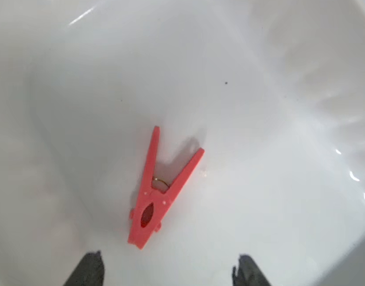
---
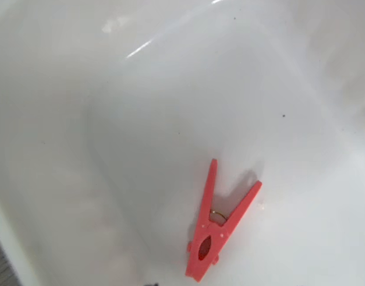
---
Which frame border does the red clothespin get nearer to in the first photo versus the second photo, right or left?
left

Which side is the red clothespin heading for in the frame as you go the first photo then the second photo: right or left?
right

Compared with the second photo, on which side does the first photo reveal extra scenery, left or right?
right

